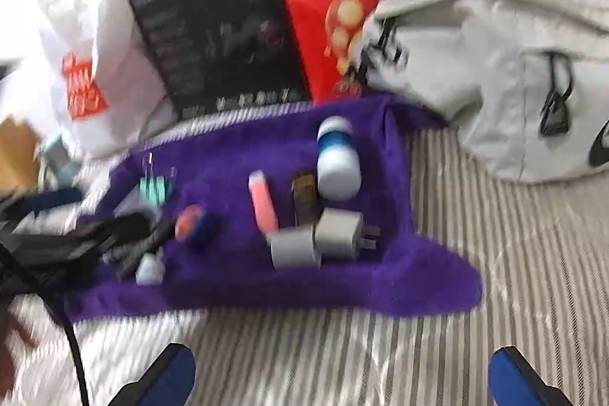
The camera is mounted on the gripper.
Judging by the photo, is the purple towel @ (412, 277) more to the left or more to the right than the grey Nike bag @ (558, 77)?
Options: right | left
left
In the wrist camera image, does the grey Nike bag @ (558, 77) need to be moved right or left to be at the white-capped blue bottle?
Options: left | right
left
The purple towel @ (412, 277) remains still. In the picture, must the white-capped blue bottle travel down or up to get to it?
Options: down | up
down
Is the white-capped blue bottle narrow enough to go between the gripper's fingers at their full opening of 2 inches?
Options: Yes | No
Yes
